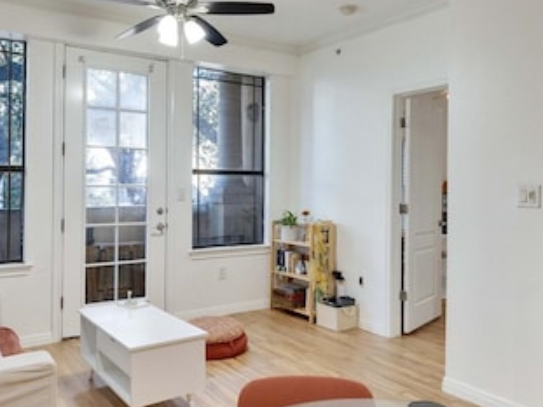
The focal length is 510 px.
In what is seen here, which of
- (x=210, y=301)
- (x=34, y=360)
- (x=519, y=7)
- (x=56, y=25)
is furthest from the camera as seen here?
(x=210, y=301)

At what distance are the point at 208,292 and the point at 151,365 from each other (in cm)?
232

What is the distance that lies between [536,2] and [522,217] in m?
1.16

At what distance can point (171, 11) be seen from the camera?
11.0ft

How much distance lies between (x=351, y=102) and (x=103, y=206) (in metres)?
2.46

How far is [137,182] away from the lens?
15.2ft

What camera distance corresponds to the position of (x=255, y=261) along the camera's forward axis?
17.6 feet

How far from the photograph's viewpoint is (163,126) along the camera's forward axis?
474cm

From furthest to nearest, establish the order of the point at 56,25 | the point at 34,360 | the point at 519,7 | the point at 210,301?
the point at 210,301, the point at 56,25, the point at 519,7, the point at 34,360

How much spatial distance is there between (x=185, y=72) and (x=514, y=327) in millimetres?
3488

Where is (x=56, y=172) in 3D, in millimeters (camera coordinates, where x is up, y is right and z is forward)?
(264, -1772, 4177)

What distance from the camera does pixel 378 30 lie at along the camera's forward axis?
4.50 m

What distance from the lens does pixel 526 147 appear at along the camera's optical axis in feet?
9.24

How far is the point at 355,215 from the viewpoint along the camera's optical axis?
4.79 metres

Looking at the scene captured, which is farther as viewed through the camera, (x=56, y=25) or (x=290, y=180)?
(x=290, y=180)

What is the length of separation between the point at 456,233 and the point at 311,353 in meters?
1.55

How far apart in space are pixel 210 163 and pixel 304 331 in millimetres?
1871

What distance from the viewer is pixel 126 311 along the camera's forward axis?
3408 mm

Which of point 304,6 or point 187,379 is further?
point 304,6

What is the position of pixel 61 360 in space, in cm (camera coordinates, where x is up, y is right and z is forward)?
(-115, -155, 381)

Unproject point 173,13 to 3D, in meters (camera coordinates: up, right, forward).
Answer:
(1.27, -0.65, 3.35)

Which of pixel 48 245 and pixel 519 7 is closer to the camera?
pixel 519 7

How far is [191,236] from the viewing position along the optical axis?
4972mm
